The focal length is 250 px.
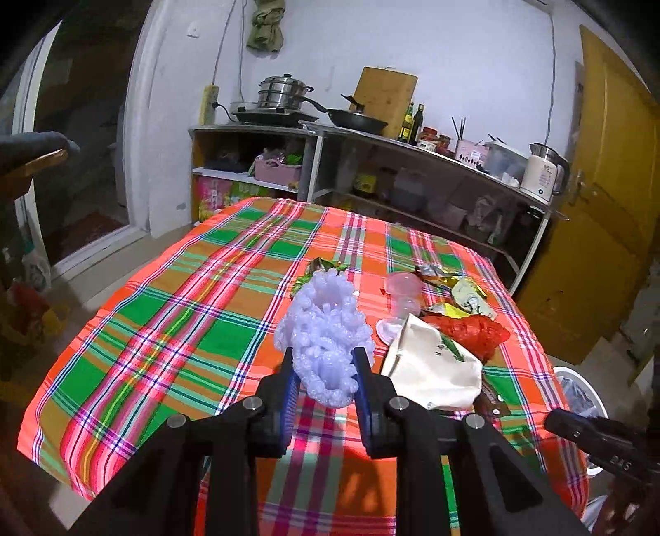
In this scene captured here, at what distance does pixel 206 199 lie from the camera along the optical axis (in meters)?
1.27

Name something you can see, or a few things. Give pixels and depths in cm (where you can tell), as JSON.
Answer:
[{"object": "lavender foam fruit net", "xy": [324, 338]}, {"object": "plaid tablecloth", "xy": [165, 313], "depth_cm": 21.9}]

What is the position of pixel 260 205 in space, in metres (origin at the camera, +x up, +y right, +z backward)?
(0.180, -0.144, -0.515)

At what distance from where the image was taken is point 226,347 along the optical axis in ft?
0.68

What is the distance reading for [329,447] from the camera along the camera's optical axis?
0.492ft

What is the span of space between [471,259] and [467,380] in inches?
15.82

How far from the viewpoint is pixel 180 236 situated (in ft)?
4.22

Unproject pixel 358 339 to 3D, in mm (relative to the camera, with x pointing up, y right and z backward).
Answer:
(-25, 15, -121)

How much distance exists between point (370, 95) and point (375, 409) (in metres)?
1.46

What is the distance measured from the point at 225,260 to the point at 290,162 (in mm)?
853

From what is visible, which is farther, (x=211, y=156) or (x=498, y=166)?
(x=211, y=156)

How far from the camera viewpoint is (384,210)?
1284 mm

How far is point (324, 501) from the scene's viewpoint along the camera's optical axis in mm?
118

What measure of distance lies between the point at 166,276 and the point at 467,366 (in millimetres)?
337

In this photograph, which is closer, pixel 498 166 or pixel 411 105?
pixel 498 166

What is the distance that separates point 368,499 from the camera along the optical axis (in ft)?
0.40

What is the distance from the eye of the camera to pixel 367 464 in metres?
0.14
